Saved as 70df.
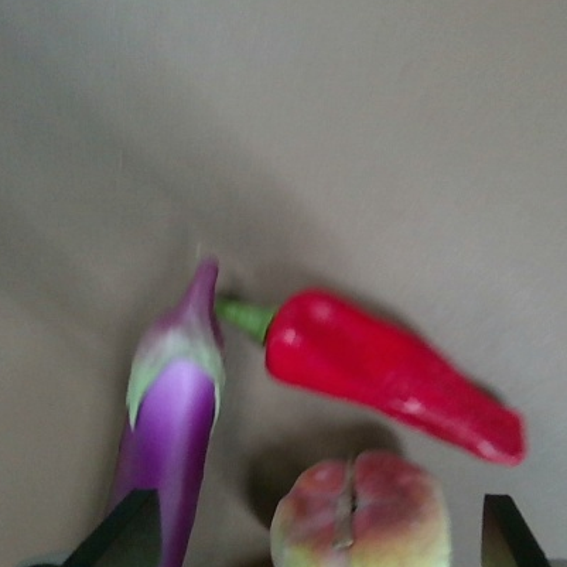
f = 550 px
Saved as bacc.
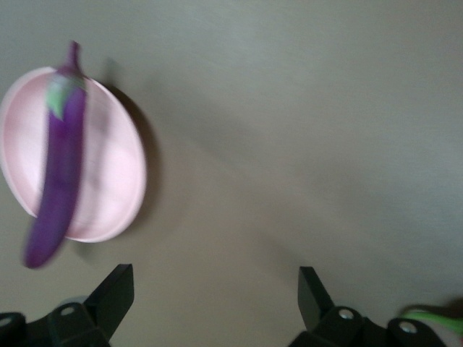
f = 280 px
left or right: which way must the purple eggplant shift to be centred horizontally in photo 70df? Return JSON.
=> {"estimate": "right"}
